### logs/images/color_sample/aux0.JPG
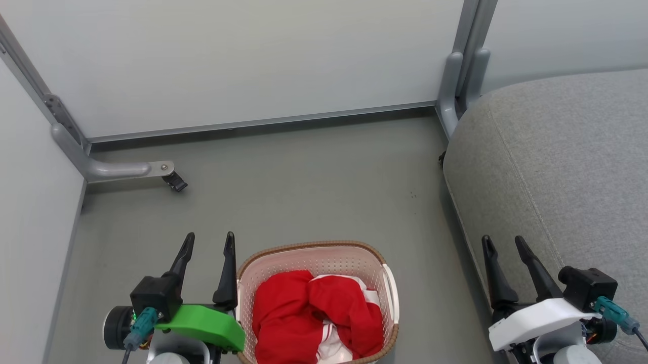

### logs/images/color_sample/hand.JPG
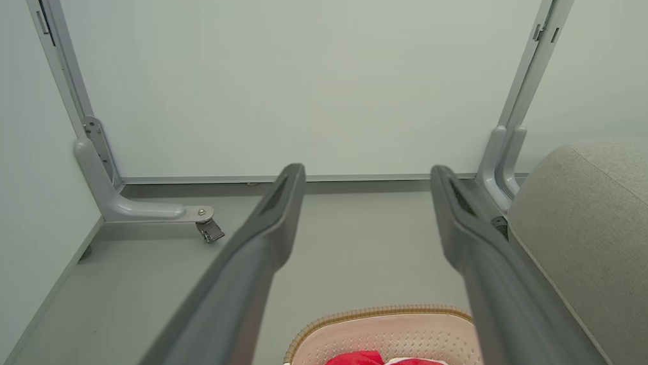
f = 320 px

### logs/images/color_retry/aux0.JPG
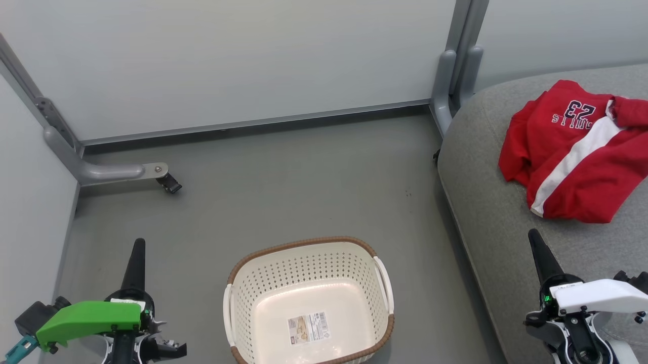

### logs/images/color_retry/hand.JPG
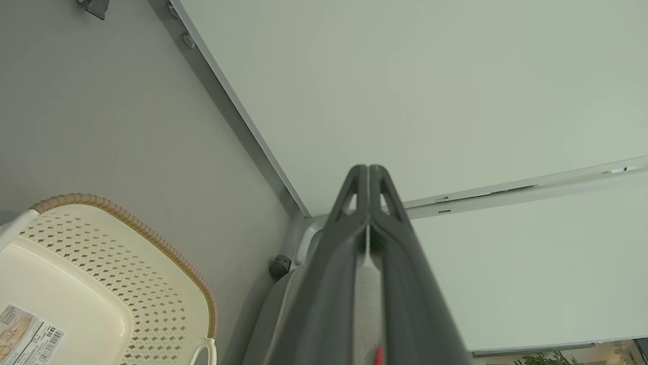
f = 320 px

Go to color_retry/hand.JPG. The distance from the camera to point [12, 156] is 429 mm.
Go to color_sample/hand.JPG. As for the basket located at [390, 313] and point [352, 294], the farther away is point [352, 294].
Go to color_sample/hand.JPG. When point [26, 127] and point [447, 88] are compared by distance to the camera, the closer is point [26, 127].
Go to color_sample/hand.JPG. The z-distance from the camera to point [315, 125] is 748 mm.
